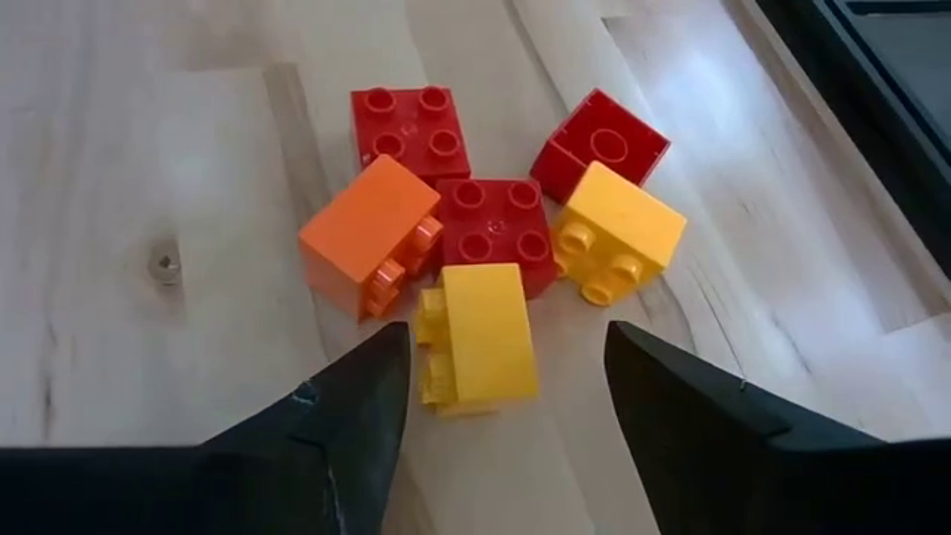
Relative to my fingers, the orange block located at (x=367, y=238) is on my left.
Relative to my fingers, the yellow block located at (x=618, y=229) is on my right.
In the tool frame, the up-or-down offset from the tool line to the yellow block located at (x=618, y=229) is 0.019 m up.
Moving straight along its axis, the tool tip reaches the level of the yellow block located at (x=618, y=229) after 0.029 m.
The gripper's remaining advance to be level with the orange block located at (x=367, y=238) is 0.013 m.
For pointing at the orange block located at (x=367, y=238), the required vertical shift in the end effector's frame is up.
